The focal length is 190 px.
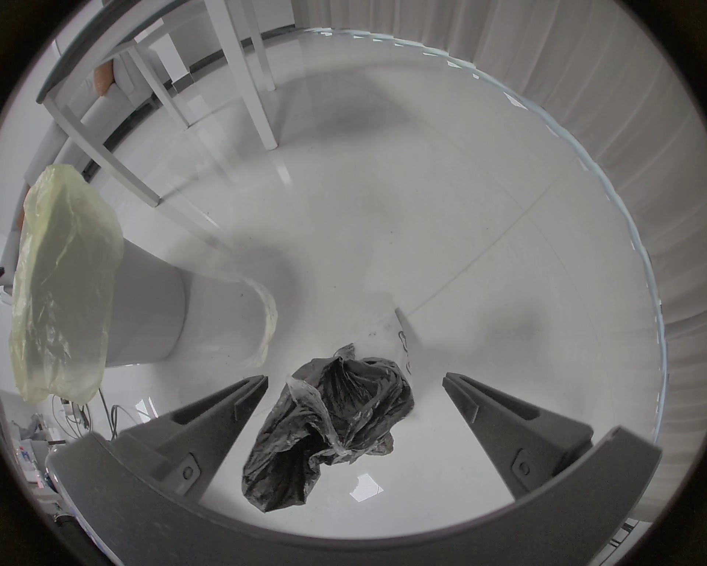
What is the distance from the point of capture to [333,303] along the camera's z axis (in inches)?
9.59

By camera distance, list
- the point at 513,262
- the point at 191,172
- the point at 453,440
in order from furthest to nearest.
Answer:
1. the point at 191,172
2. the point at 513,262
3. the point at 453,440

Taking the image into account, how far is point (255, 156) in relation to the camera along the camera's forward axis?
0.325 meters

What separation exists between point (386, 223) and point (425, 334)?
0.537 feet

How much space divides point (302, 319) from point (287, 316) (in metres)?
0.022

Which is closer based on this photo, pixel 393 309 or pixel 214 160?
pixel 393 309

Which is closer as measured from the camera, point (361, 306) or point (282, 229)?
point (361, 306)

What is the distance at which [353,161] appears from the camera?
0.306m

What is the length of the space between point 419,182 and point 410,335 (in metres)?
0.245

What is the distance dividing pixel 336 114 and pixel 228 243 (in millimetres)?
372

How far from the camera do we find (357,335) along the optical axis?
0.762 feet

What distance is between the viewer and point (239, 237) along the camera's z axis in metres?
0.275

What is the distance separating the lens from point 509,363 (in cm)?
21.2

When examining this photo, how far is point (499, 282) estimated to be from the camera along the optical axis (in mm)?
242

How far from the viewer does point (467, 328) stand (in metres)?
0.228

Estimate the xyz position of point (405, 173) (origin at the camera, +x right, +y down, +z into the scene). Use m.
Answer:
(0.090, -0.189, 0.296)

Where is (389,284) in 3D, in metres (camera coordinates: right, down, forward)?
(0.048, 0.002, 0.247)

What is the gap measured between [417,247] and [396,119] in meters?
0.326

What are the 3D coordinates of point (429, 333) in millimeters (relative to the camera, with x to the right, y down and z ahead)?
(97, 64, 229)

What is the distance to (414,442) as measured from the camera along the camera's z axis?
0.194 metres

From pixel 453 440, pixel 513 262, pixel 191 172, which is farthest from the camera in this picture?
pixel 191 172

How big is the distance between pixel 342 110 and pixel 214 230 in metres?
0.393

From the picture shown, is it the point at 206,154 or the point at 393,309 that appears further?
the point at 206,154
